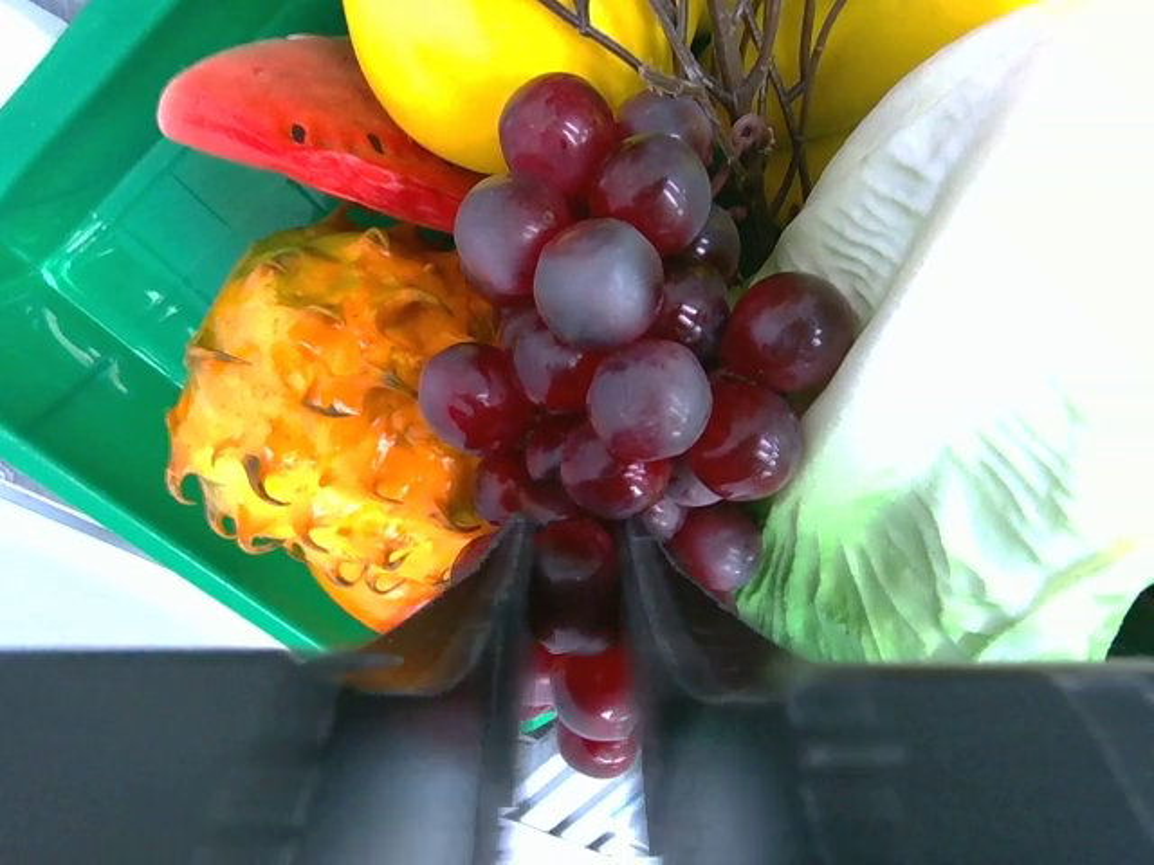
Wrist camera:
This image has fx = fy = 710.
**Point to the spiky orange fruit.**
column 307, row 433

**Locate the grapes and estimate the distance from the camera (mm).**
column 604, row 343, 109 mm

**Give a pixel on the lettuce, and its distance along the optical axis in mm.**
column 974, row 397, 102 mm

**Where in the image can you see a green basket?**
column 91, row 217

